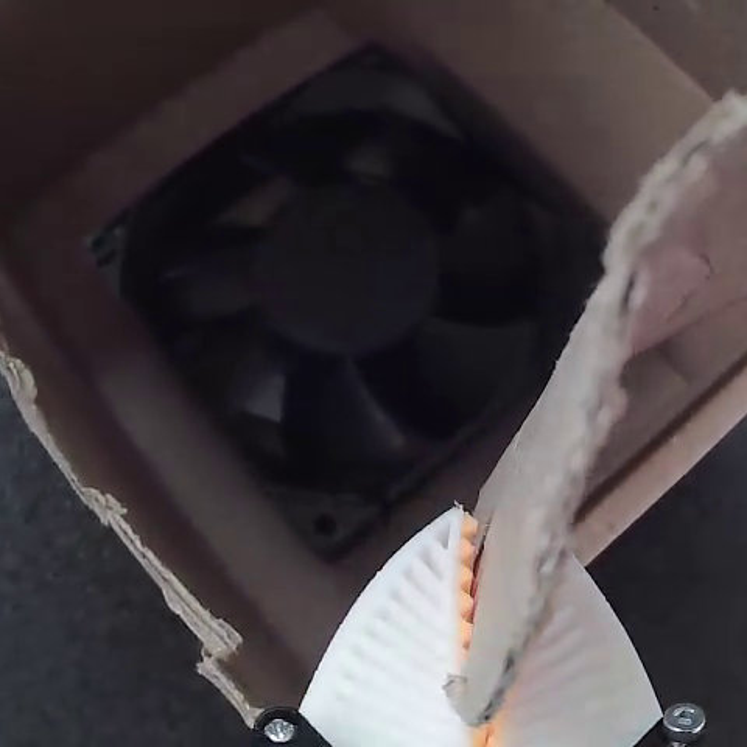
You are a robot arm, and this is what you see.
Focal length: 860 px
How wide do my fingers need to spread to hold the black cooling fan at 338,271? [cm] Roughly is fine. About 9cm across.
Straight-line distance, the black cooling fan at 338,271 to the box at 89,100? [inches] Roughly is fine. Straight line: 3in.
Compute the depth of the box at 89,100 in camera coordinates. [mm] 199mm or so.
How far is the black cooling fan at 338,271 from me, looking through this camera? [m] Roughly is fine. About 0.20m.
